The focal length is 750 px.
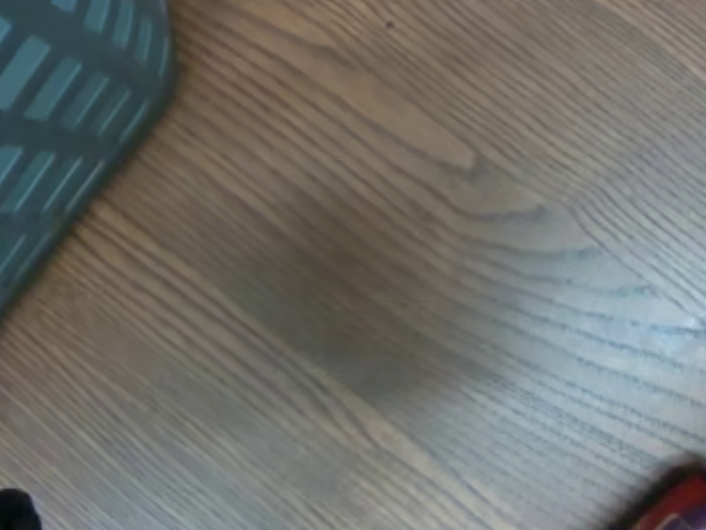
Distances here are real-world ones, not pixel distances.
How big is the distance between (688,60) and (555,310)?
131mm

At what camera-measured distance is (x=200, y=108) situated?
36.0 centimetres

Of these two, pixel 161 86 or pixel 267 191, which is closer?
pixel 161 86

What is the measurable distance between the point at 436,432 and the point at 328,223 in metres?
0.110

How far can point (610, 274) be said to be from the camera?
0.336m

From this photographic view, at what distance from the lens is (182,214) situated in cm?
36.1

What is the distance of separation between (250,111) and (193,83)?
0.030m

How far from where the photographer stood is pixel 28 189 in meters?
0.273

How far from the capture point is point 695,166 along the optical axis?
1.085ft

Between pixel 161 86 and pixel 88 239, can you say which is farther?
pixel 88 239

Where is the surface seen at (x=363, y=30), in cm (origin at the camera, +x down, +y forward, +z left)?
(-10.9, 35.0, -0.6)

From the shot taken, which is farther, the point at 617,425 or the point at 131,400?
the point at 131,400

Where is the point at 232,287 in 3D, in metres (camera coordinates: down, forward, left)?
(0.011, 0.358, 0.056)

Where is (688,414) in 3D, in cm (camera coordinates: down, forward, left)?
(6.9, 33.1, -15.6)

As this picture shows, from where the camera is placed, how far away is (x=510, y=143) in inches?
13.44

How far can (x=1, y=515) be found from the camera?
9.3 cm

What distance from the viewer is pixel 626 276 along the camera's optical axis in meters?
0.335

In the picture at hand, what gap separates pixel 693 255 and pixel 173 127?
251mm

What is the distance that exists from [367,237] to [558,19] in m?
0.134

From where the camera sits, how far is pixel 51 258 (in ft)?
1.211

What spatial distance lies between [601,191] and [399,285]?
0.339 ft
